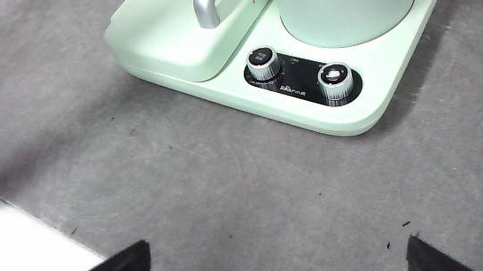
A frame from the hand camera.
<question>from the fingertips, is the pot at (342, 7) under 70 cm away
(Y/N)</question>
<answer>Y</answer>
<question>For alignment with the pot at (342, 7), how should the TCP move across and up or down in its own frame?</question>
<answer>6.2 cm to the right and 6.6 cm up</answer>
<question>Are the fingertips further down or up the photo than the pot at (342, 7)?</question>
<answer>down</answer>
